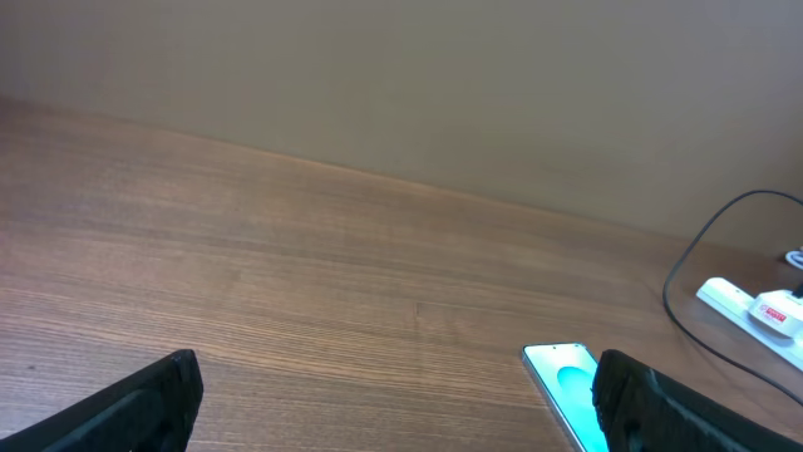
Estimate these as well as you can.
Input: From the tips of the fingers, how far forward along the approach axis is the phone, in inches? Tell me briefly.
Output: 8 inches from the fingertips.
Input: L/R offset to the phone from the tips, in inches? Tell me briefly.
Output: Best guess: 5 inches right.
